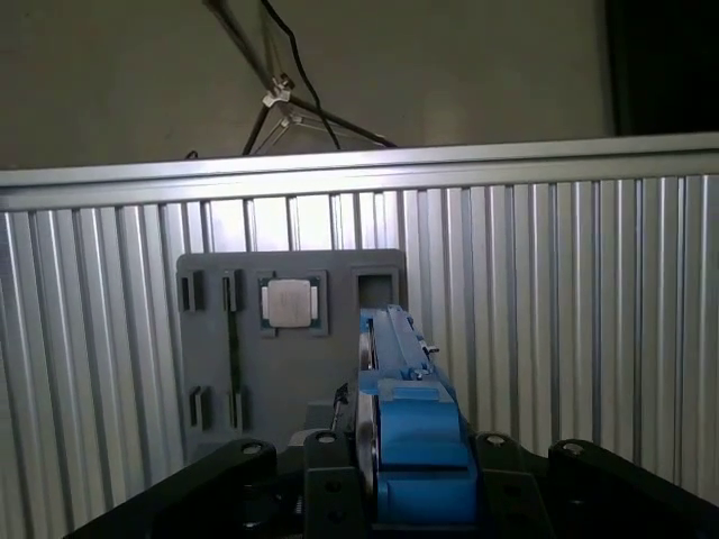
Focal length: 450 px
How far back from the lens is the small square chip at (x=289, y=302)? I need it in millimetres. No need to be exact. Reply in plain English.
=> Roughly 391 mm.
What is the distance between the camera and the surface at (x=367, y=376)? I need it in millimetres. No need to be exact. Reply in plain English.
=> Its depth is about 141 mm.
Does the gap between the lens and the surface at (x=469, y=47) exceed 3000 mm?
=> no
